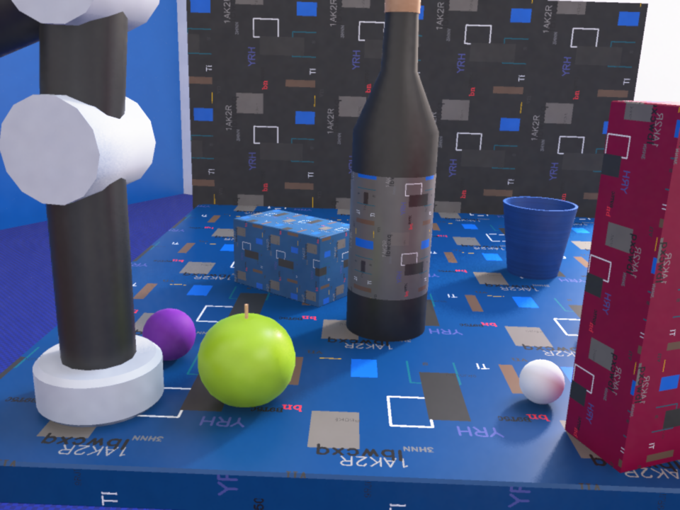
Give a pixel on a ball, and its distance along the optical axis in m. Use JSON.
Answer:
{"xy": [542, 382], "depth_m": 0.468}

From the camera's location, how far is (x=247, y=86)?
1091 mm

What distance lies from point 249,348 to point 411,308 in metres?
0.195

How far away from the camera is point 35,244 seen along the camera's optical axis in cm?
344.4

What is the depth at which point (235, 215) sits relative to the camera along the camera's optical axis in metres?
1.067

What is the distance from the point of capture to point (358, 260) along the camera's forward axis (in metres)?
0.581

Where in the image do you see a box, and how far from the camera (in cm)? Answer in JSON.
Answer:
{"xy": [292, 256], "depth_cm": 67.3}

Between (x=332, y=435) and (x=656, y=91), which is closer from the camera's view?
(x=332, y=435)

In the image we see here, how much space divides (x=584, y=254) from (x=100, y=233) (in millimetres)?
690

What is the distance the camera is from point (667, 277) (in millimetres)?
370

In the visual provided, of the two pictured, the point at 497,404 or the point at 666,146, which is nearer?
the point at 666,146

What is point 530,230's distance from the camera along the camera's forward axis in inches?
29.90

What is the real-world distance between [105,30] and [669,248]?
35.1cm

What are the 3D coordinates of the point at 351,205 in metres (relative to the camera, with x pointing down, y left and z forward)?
(-0.044, -0.011, 0.583)

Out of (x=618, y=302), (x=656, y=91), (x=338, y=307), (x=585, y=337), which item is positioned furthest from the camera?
(x=656, y=91)

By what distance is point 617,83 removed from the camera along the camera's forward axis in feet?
3.528

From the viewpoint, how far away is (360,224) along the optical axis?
0.571 m

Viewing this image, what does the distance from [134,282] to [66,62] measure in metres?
0.379

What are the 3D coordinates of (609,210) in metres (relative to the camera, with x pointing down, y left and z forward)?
(-0.027, -0.165, 0.395)
